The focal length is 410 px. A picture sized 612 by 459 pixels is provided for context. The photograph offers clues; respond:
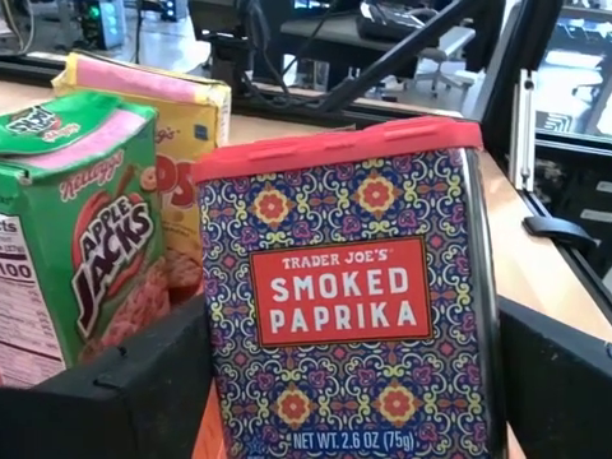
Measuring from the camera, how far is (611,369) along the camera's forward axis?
0.211 feet

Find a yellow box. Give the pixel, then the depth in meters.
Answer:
(184, 152), 0.199 meters

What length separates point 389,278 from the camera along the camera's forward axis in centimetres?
8.2

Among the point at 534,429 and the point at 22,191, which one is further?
the point at 22,191

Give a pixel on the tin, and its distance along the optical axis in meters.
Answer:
[358, 306], 0.084 meters

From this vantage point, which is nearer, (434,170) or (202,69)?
(434,170)

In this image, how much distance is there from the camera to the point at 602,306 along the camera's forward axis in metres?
0.295

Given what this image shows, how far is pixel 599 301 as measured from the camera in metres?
0.300

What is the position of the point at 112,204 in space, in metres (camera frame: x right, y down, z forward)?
(-0.076, -0.010, 0.162)

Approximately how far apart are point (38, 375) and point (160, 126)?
119 mm

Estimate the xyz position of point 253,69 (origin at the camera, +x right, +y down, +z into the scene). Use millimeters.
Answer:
(-72, -218, 563)

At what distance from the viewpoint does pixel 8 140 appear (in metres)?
0.136

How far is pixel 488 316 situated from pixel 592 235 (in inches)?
24.27

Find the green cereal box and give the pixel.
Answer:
[49,236]

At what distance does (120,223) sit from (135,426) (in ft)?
0.405

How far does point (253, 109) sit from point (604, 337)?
45.4 centimetres

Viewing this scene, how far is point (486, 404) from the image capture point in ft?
0.261

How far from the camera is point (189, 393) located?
8.1 centimetres

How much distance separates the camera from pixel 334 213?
0.084 m

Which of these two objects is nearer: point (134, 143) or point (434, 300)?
point (434, 300)
